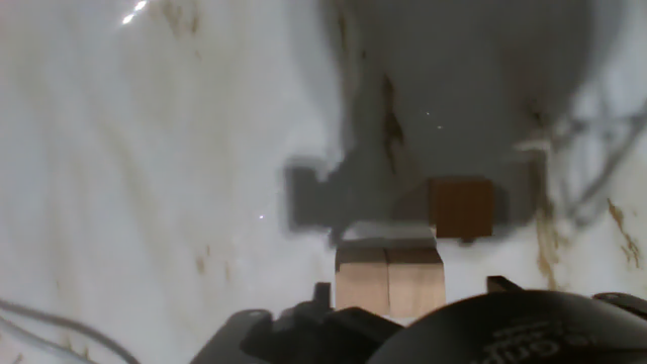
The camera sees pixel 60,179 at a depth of 28.8 cm.
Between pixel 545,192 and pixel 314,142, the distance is 13.8 cm.
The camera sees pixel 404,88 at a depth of 26.6 cm.
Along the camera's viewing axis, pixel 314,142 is 27.3 cm out.
